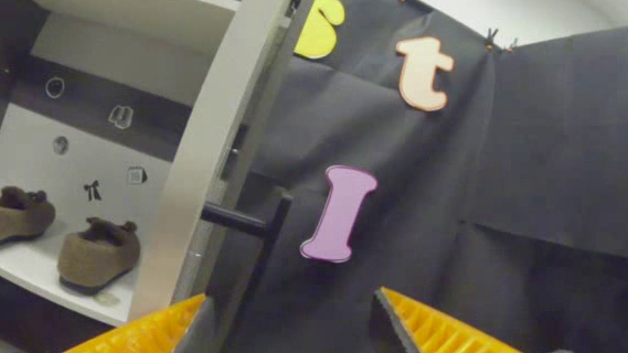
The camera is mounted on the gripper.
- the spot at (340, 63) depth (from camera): 36.6 inches
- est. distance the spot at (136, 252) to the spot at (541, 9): 89.3 inches
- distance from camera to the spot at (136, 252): 21.5 inches
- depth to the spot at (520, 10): 58.1 inches
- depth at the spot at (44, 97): 21.0 inches
